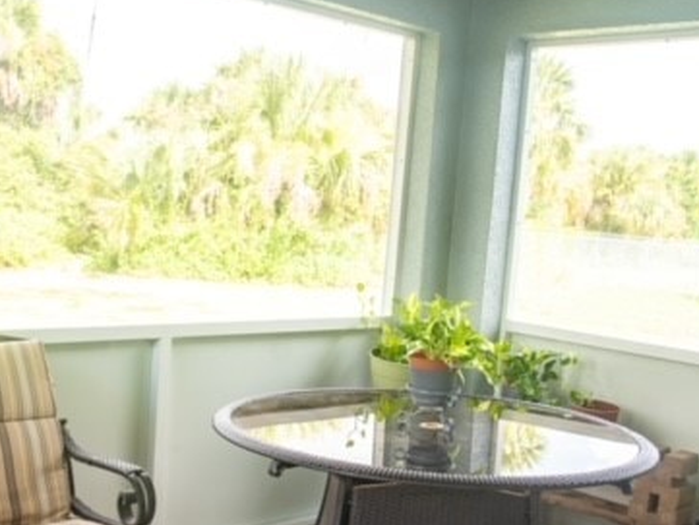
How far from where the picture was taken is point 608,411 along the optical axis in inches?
160

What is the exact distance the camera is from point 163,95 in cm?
380

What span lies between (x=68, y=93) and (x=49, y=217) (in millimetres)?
452

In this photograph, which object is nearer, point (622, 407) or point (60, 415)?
point (60, 415)

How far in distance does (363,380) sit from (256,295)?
2.36 feet

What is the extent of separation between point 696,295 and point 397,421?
5.12ft

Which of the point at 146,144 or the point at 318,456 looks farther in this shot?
the point at 146,144

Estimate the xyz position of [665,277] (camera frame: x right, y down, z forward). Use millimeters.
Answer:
(1354, 68, 4134)

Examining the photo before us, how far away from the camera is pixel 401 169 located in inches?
182

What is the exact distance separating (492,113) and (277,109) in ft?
3.47

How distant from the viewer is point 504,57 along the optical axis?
453 centimetres

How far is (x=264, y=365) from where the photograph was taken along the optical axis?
4131mm

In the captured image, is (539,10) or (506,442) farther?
(539,10)

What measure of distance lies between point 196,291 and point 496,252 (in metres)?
1.48

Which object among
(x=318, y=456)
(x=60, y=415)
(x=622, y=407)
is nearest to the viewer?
(x=318, y=456)

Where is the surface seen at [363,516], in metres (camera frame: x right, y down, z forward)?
(0.04, 0.74, 2.78)

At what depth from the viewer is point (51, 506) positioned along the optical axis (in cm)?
295

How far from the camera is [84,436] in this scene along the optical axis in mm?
3576

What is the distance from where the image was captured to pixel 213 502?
3.96 m

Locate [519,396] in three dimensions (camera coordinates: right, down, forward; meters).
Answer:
(0.75, 0.59, 4.19)

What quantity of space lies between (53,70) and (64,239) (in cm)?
60

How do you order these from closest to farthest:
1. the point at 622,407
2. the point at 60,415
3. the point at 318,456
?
the point at 318,456, the point at 60,415, the point at 622,407

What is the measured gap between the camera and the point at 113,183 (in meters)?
3.69
